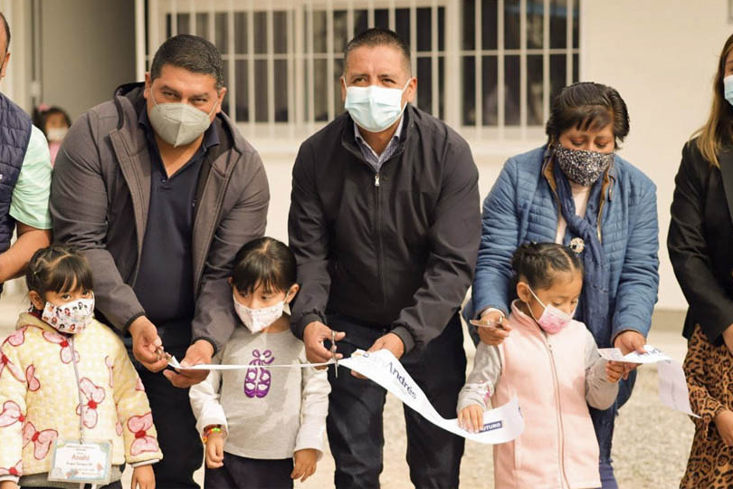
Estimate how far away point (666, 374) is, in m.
3.588
